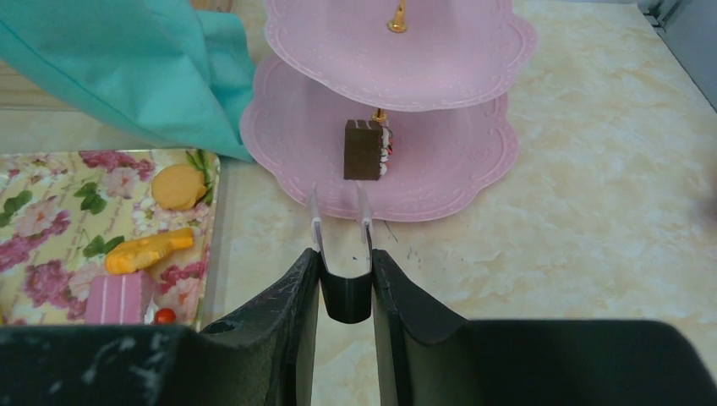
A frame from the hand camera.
Prompt: Is the gripper to the left of the brown cake slice at 365,149 in the image?
Response: yes

Prompt: How far do the fingertips need to slide left or right to match up with the pink cake at 123,298 (m)?
Response: left: 0.148

Prompt: Would the gripper still be short of the brown cake slice at 365,149 after advancing 0.3 m in the direction it points?
Response: no

Prompt: How far forward until the jaws are level with the pink cake at 123,298 (m)?
Response: 0.025

